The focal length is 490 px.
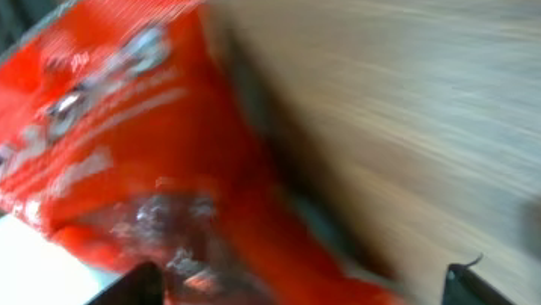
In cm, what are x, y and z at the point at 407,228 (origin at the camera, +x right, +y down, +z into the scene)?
(3.6, 2.0, 12.9)

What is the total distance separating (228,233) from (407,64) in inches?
3.34

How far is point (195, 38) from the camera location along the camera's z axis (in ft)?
0.545

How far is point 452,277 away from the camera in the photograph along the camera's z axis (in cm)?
8.8

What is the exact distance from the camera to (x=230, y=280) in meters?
0.154

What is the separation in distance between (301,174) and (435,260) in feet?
0.199

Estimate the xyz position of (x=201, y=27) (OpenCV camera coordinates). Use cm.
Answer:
(-2.4, -4.3, 16.8)

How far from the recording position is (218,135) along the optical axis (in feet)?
0.541

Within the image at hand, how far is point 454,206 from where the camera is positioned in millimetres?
106

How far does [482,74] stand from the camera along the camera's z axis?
80 mm

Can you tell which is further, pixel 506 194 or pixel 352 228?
pixel 352 228

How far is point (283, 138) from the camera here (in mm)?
171

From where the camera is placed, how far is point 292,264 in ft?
0.513

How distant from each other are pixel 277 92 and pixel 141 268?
0.080 m

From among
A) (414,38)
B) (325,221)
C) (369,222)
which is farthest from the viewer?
(325,221)

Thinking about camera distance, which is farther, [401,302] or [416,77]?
[401,302]

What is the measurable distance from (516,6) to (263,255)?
10.9 cm

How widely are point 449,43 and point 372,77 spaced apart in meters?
0.027

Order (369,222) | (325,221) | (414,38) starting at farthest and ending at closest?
(325,221) → (369,222) → (414,38)

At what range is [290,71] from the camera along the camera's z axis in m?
0.140

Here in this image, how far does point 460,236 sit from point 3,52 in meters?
0.502

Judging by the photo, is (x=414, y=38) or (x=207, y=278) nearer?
(x=414, y=38)

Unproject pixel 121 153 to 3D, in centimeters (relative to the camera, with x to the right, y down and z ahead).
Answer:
(-4.7, 0.0, 16.0)
